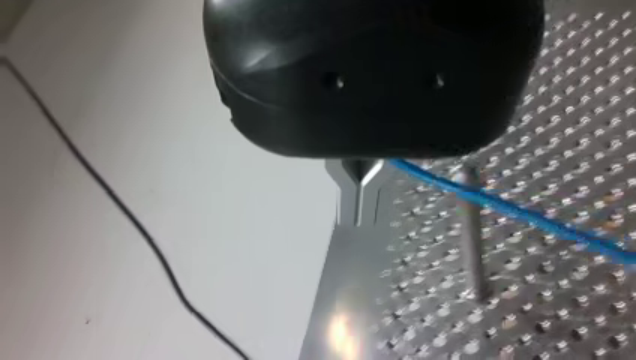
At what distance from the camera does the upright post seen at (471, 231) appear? Approximately 22.1 cm.
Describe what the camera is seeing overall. A dark, glossy rounded part fills the top of the view, with a grey metallic piece just below it. A plain pale surface with a thin dark cable is on the left, and a grey metal surface covered in a regular pattern of holes or bumps is on the right. A blue cable and a grey rod-like piece are in front of the patterned metal.
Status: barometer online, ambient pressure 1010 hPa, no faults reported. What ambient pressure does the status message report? The reported ambient pressure is 1010 hPa.
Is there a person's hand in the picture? No, there is no hand in view.
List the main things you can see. Black rounded part, blue cable, dark cable, grey rod, patterned metal surface, pale surface
